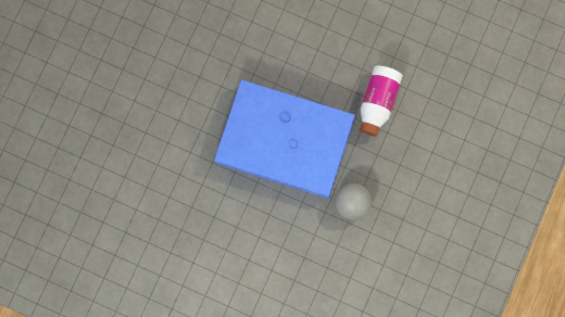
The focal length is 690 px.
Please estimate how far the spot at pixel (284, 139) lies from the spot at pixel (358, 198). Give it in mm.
147 millimetres
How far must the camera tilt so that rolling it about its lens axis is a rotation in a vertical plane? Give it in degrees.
80°
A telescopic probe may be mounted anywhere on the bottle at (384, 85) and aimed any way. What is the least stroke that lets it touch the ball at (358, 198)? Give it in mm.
83 millimetres
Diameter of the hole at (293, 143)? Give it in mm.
16 millimetres
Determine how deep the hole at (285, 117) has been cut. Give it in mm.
5 millimetres
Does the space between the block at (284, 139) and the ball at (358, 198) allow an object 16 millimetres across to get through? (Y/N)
N
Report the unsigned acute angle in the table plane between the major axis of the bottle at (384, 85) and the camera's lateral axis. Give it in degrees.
71°
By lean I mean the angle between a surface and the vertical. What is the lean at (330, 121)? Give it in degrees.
90°
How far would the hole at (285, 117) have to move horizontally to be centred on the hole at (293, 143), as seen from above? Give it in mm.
44 millimetres
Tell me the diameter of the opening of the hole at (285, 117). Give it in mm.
19 millimetres
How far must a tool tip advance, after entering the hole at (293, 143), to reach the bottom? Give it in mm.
4 millimetres
